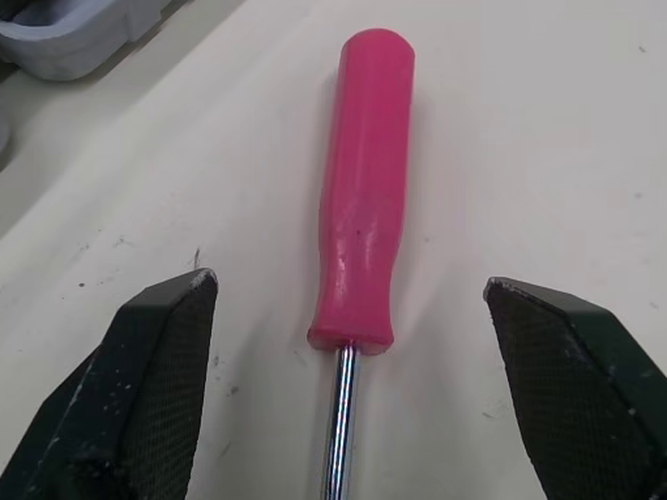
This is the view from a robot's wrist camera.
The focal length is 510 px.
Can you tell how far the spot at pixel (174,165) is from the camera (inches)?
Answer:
5.3
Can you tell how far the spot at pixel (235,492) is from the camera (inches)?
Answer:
4.2
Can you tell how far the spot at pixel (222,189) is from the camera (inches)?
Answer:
5.3
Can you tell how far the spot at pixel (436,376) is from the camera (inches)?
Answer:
4.8
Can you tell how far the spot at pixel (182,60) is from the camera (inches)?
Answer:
5.8
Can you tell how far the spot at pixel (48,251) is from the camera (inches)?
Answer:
4.8
